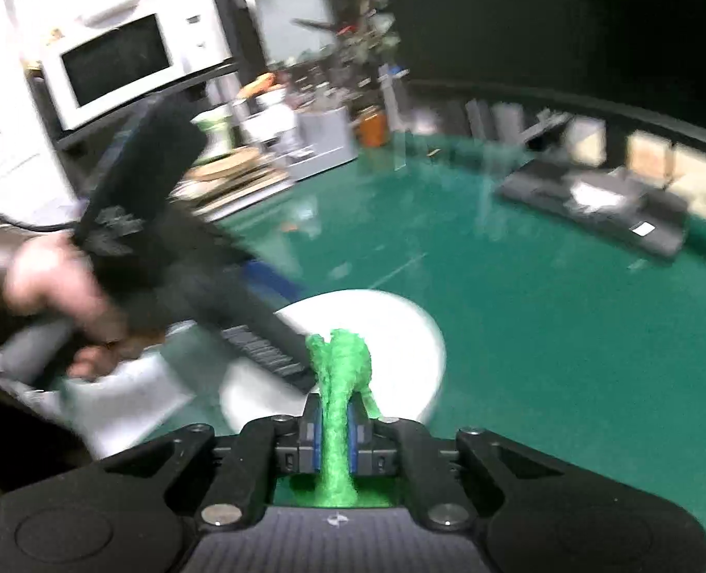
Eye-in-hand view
> I'd like to know the distance between the microwave @ (121, 61) and point (233, 326). Reply in plain English.
In the real scene, the microwave @ (121, 61) and point (233, 326) are separated by 35.7 inches, point to point.
> I'd like to know the distance between point (183, 136) and point (148, 140). Reply in plain English.
In the real scene, point (183, 136) and point (148, 140) are separated by 0.5 inches, point to point.
> I'd like to know the distance between point (560, 346) and point (552, 34). Reply in plain English.
In the real scene, point (560, 346) and point (552, 34) are separated by 11.7 inches, point to point.
> I'd like to know the distance between point (593, 292) and point (58, 312). Reply in plain English.
In the real scene, point (593, 292) and point (58, 312) are separated by 14.0 inches, point to point.
> How far does the microwave @ (121, 61) lie from the point of view of this shot? Reply in plain English.
From where the picture was taken, the microwave @ (121, 61) is about 26.7 inches away.
> How far does the camera sit from point (560, 346)? Reply in plain English.
The range from the camera to point (560, 346) is 9.1 inches.
